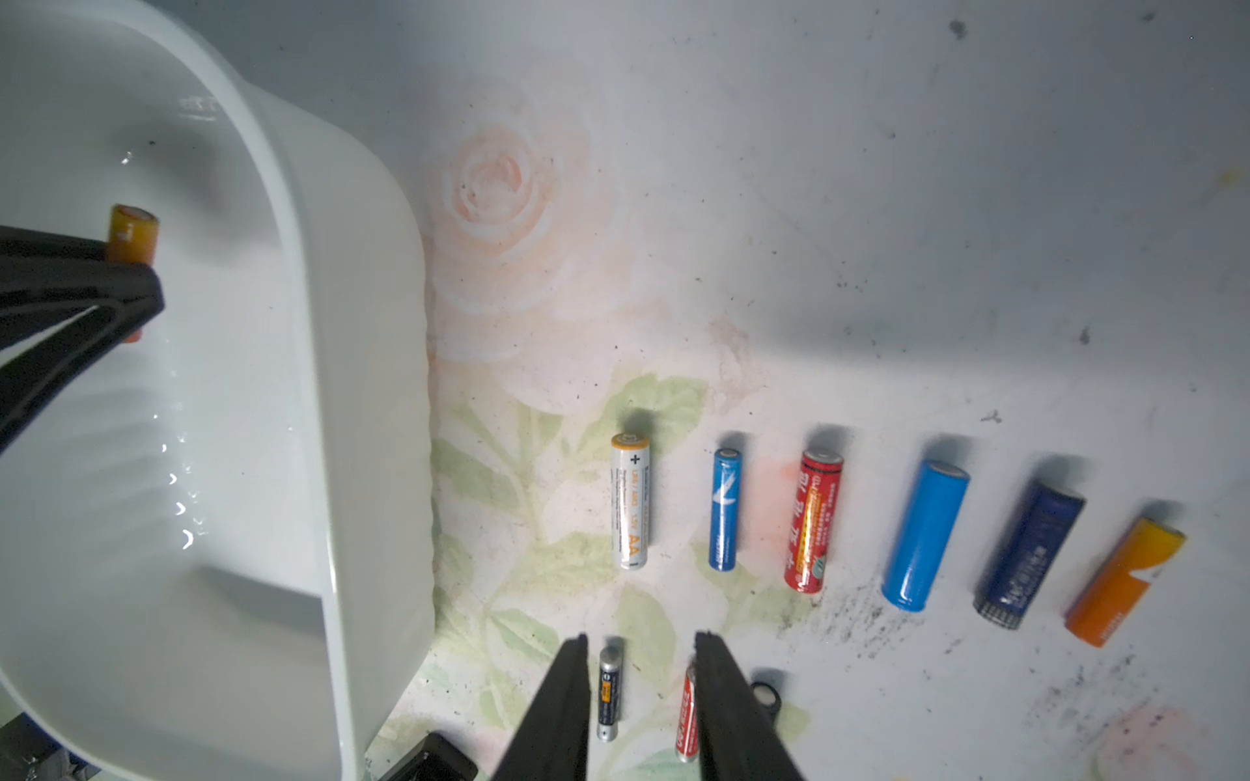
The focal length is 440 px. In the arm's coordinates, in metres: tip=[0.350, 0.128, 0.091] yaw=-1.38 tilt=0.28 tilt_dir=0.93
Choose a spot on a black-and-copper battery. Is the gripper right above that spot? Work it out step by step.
Black-and-copper battery: at (609, 657)
Spot straight below the gripper: (670, 487)
Gap right in the picture ~ -0.024 m
Gap up in the picture ~ -0.078 m
Picture right, in the arm's axes = (cos(yaw), sin(yaw)) = (cos(-1.38), sin(-1.38)) = (0.190, -0.982)
Picture up, in the arm's axes = (-sin(yaw), cos(yaw)) = (0.982, 0.190)
Move = gap right * picture right + gap up * picture up = -0.024 * (0.190, -0.982) + (-0.078) * (0.982, 0.190) = (-0.081, 0.009) m
Goal = tip + move = (0.350, 0.128) + (-0.081, 0.009) = (0.269, 0.137) m
Distance to move = sqrt((-0.081)**2 + 0.009**2) = 0.081 m
Lined up (within 0.02 m)? 0.081 >= 0.02, so no
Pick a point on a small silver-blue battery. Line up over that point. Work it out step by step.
Small silver-blue battery: at (726, 467)
Spot straight below the gripper: (670, 487)
Gap right in the picture ~ 0.020 m
Gap up in the picture ~ 0.012 m
Picture right, in the arm's axes = (cos(yaw), sin(yaw)) = (cos(-1.38), sin(-1.38)) = (0.190, -0.982)
Picture up, in the arm's axes = (-sin(yaw), cos(yaw)) = (0.982, 0.190)
Move = gap right * picture right + gap up * picture up = 0.020 * (0.190, -0.982) + 0.012 * (0.982, 0.190) = (0.016, -0.017) m
Goal = tip + move = (0.350, 0.128) + (0.016, -0.017) = (0.366, 0.111) m
Distance to move = sqrt(0.016**2 + (-0.017)**2) = 0.023 m
Lined up to begin with (within 0.02 m)? 0.023 >= 0.02, so no
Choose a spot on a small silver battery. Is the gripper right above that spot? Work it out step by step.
Small silver battery: at (631, 448)
Spot straight below the gripper: (670, 487)
Gap right in the picture ~ -0.014 m
Gap up in the picture ~ 0.018 m
Picture right, in the arm's axes = (cos(yaw), sin(yaw)) = (cos(-1.38), sin(-1.38)) = (0.190, -0.982)
Picture up, in the arm's axes = (-sin(yaw), cos(yaw)) = (0.982, 0.190)
Move = gap right * picture right + gap up * picture up = -0.014 * (0.190, -0.982) + 0.018 * (0.982, 0.190) = (0.015, 0.017) m
Goal = tip + move = (0.350, 0.128) + (0.015, 0.017) = (0.365, 0.145) m
Distance to move = sqrt(0.015**2 + 0.017**2) = 0.023 m
Lined up (within 0.02 m)? 0.023 >= 0.02, so no
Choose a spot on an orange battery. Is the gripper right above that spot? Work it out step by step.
Orange battery: at (1135, 578)
Spot straight below the gripper: (670, 487)
Gap right in the picture ~ 0.150 m
Gap up in the picture ~ -0.013 m
Picture right, in the arm's axes = (cos(yaw), sin(yaw)) = (cos(-1.38), sin(-1.38)) = (0.190, -0.982)
Picture up, in the arm's axes = (-sin(yaw), cos(yaw)) = (0.982, 0.190)
Move = gap right * picture right + gap up * picture up = 0.150 * (0.190, -0.982) + (-0.013) * (0.982, 0.190) = (0.016, -0.150) m
Goal = tip + move = (0.350, 0.128) + (0.016, -0.150) = (0.366, -0.022) m
Distance to move = sqrt(0.016**2 + (-0.150)**2) = 0.151 m
Lined up (within 0.02 m)? 0.151 >= 0.02, so no
